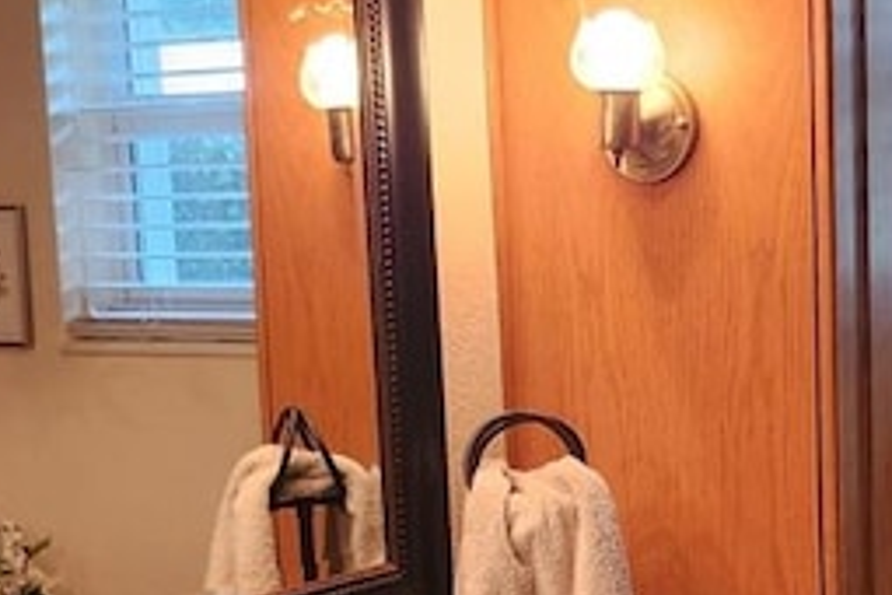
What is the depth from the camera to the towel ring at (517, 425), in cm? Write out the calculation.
Edges: (463, 466), (585, 442)
Real span across the view ≈ 13.1 cm
Span in the image = √((585 - 463)² + (466 - 442)²) = 124 px
Focal length ≈ 2110 px
Depth = focal length × real span / span in the image = 2110 × 13.1 / 124 = 222.9 cm
